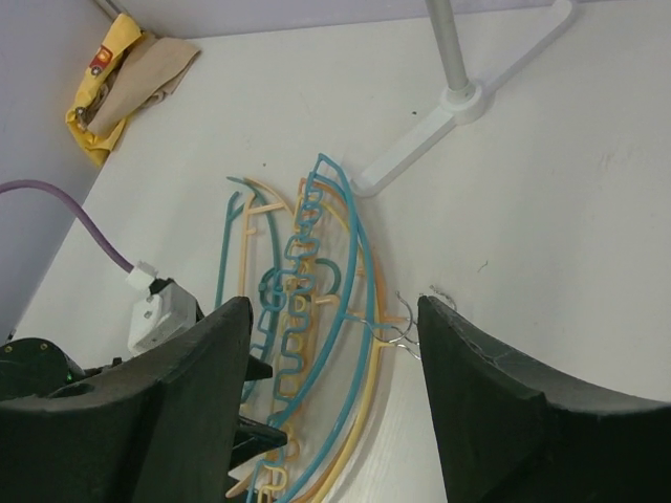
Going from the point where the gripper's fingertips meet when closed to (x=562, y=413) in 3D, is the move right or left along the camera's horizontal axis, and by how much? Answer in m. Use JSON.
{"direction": "right", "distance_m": 0.029}

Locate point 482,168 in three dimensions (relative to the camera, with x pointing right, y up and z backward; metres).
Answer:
(0.181, 0.103, -0.557)

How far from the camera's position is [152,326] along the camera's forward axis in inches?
13.11

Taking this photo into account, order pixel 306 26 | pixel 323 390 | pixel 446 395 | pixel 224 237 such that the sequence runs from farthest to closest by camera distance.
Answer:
1. pixel 306 26
2. pixel 224 237
3. pixel 323 390
4. pixel 446 395

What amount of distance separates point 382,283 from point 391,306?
0.097 ft

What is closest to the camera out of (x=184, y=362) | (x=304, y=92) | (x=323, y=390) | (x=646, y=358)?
(x=184, y=362)

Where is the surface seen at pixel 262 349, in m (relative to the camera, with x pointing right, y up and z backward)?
(-0.092, -0.124, -0.574)

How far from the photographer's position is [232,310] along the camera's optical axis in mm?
128

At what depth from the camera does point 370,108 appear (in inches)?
26.26

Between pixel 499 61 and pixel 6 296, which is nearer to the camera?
pixel 499 61

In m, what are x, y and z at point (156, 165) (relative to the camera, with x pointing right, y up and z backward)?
(-0.320, 0.155, -0.811)

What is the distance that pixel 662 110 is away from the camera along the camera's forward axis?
0.50m

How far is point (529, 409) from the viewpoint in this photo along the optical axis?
0.06 meters

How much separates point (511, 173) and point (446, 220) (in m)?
0.10

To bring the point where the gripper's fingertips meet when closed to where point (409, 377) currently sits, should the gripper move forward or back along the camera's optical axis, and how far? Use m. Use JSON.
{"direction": "forward", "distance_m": 0.342}

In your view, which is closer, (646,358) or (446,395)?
(446,395)

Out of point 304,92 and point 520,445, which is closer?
point 520,445

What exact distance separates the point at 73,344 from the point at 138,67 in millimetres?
529

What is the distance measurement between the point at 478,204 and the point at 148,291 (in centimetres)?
50.9

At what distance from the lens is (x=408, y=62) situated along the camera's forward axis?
0.67m

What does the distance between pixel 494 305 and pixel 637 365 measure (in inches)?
5.46

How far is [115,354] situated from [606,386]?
0.63 metres

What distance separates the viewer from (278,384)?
1.742 feet

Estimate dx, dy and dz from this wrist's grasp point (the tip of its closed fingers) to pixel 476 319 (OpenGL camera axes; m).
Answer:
(0.153, -0.056, -0.338)

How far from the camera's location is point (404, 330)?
1.683 feet

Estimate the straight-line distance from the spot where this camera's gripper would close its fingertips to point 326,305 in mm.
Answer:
418

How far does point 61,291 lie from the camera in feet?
2.55
